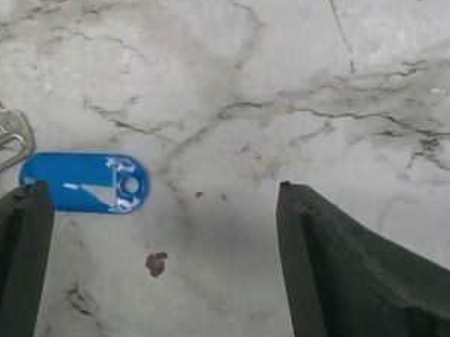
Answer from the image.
- Rotating the image by a full turn, which half holds the blue tag at (108, 184), right or left? Return JSON.
- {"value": "left"}
- If the blue tag at (108, 184) were shoved to the left across the picture, would it head toward the middle or the edge? Return JSON.
- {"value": "the edge"}
